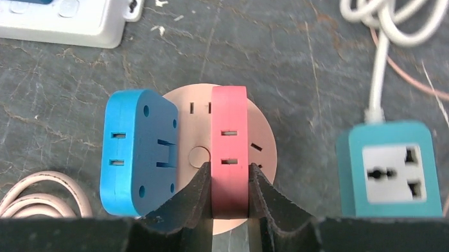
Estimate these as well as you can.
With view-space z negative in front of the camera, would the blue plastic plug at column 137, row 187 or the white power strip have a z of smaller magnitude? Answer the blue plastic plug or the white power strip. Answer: the blue plastic plug
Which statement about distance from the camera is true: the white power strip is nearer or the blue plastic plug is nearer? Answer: the blue plastic plug is nearer
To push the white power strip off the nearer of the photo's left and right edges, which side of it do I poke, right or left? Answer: right
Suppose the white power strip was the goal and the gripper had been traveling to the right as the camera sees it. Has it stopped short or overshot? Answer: overshot
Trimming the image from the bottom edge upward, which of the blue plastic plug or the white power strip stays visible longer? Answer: the white power strip
